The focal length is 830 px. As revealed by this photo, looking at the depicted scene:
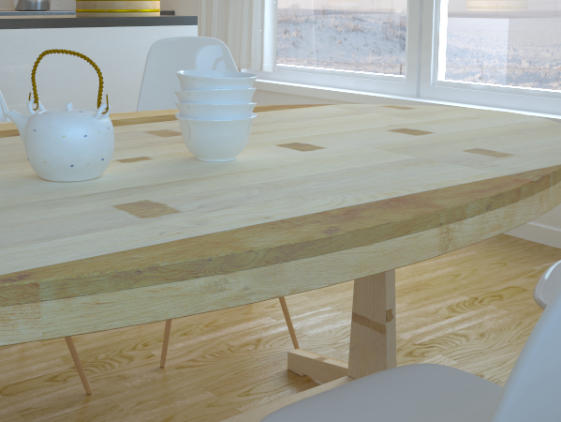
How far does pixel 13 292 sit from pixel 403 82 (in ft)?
11.6

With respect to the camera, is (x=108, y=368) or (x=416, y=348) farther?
(x=416, y=348)

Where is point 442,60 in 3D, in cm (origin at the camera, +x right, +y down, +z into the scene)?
(78, -72, 399)

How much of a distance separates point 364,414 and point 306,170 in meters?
0.44

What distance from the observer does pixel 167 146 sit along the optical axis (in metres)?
1.65

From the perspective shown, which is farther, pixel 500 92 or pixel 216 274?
pixel 500 92

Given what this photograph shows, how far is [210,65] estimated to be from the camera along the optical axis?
2.70m

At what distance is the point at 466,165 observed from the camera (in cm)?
150

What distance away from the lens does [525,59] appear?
365cm

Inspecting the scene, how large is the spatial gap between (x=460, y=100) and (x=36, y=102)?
2872 millimetres

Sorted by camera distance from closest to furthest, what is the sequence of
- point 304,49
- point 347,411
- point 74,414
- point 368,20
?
point 347,411 < point 74,414 < point 368,20 < point 304,49

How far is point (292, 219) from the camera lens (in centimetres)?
112

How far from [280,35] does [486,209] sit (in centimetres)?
376

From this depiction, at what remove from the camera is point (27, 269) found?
896 millimetres

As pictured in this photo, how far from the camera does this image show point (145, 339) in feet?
8.37

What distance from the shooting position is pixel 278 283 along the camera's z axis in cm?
102

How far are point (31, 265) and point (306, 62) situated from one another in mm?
3955

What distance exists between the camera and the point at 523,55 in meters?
3.66

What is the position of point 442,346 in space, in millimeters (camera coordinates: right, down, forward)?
(478, 397, 2561)

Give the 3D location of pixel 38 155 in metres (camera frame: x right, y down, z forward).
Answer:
(-0.38, -0.09, 1.29)

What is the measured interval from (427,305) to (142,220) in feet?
6.36

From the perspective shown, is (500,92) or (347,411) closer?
(347,411)

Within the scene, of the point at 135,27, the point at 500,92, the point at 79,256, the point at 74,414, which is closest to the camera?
the point at 79,256
